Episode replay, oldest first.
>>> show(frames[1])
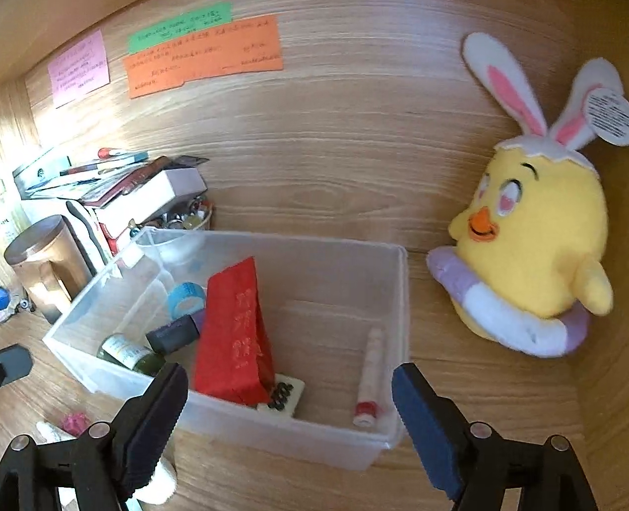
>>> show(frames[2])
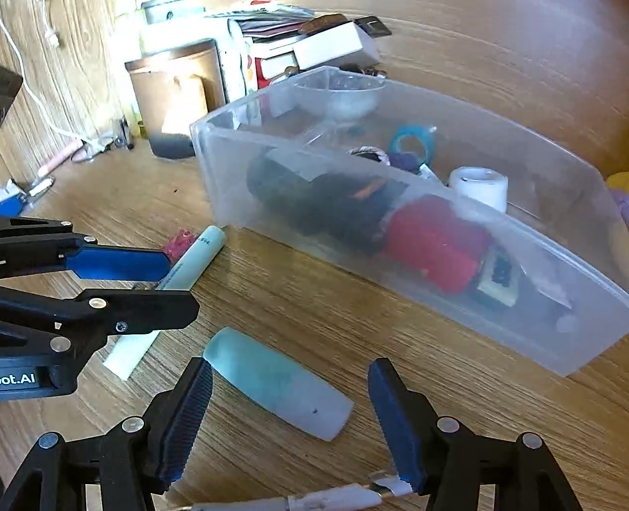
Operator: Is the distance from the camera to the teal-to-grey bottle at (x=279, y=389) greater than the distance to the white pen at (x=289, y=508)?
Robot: Yep.
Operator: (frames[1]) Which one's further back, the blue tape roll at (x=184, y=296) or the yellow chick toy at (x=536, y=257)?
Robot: The blue tape roll.
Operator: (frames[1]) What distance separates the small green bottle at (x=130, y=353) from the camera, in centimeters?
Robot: 19.1 cm.
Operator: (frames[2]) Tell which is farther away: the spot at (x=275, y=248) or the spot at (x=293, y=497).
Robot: The spot at (x=275, y=248).
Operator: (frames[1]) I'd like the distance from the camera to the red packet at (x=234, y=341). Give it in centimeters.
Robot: 20.8 cm.
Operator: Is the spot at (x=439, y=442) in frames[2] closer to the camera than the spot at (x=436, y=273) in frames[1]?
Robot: Yep.
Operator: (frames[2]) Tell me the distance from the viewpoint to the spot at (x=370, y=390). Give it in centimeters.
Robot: 10.6 cm.
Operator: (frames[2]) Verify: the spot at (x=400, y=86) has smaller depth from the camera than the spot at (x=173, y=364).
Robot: Nope.
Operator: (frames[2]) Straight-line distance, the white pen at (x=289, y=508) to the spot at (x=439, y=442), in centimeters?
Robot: 6.3 cm.
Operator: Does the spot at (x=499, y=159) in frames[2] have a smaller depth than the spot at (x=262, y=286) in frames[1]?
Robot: Yep.
